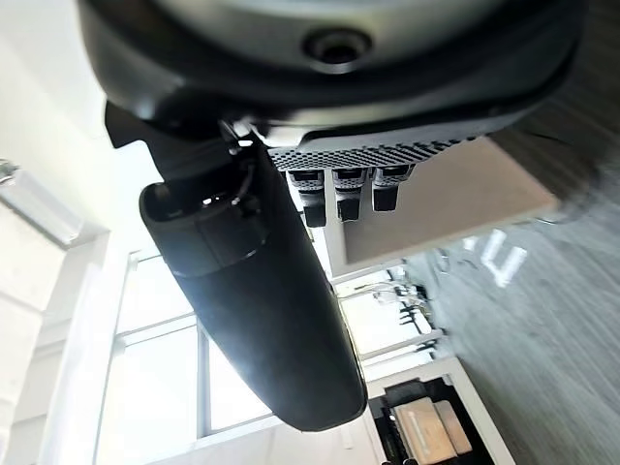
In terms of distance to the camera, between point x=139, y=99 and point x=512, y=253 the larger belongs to point x=512, y=253.
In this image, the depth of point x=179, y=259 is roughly 7 cm.
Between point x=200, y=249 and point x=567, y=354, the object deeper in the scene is point x=567, y=354.
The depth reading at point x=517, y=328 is 118 cm.
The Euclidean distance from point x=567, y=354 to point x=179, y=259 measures 130 cm.
